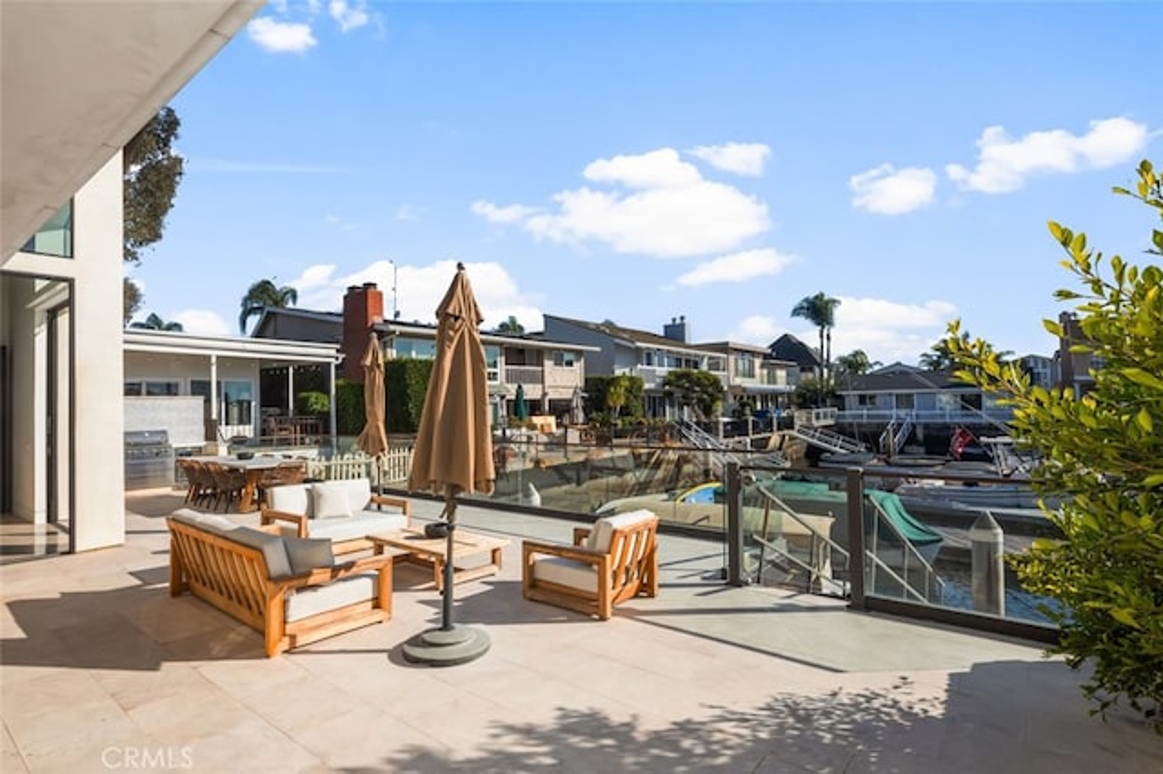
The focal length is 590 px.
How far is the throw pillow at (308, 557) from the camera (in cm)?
441.0
